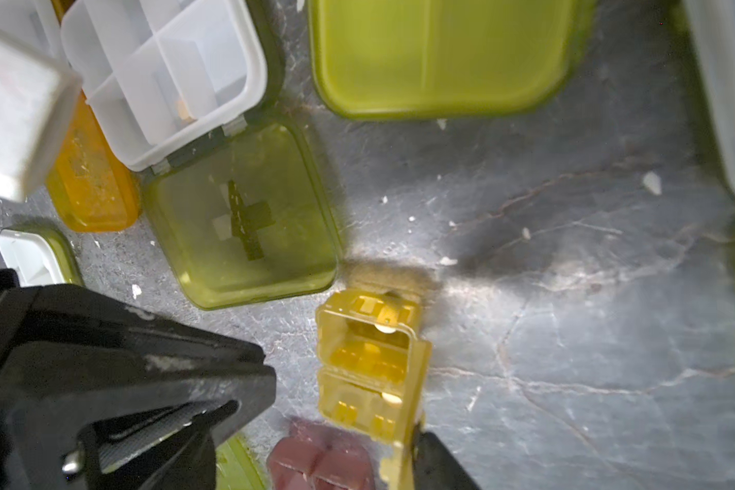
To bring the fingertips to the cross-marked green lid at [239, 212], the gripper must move 1.5 in to the left, 1.1 in up and 3.6 in forward.
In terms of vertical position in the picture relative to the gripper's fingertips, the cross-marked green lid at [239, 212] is further up.
